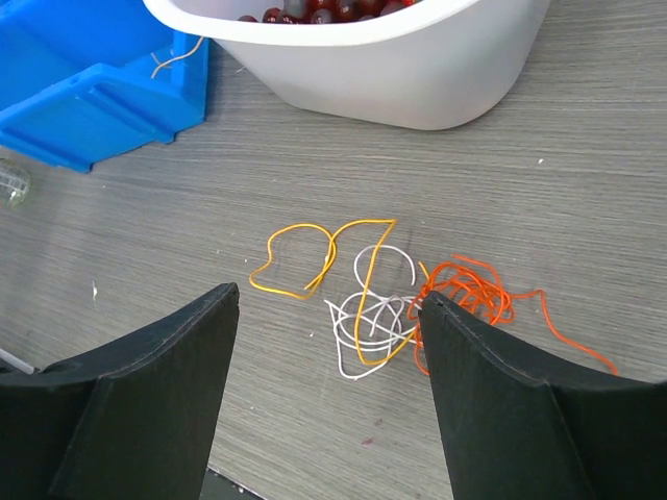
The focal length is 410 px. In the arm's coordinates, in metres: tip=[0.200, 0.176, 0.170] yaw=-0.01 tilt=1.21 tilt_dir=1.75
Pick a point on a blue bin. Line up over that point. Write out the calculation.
Blue bin: at (81, 101)
Going straight down, the gripper lands at: (427, 334)
Error right in the image ≈ -0.275 m
Error up in the image ≈ 0.203 m
Image right, in the arm's axes = (cos(yaw), sin(yaw)) = (cos(-0.01), sin(-0.01)) = (1.000, -0.010)
Image up, in the arm's axes = (-sin(yaw), cos(yaw)) = (0.010, 1.000)
Move = error right × image right + error up × image up = -0.275 × (1.000, -0.010) + 0.203 × (0.010, 1.000) = (-0.273, 0.206) m
New position = tip + move = (0.200, 0.176) + (-0.273, 0.206) = (-0.073, 0.382) m
Distance to move = √((-0.273)² + 0.206²) = 0.342 m
Lined up to begin with (within 0.02 m)? 0.342 ≥ 0.02, so no
